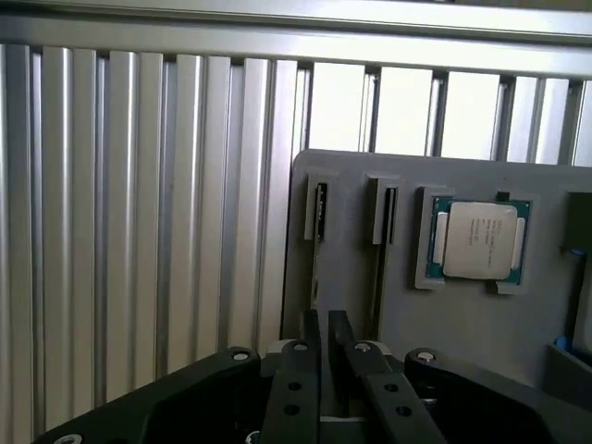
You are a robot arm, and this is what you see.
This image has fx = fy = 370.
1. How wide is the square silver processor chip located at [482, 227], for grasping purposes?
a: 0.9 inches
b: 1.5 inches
b: 1.5 inches
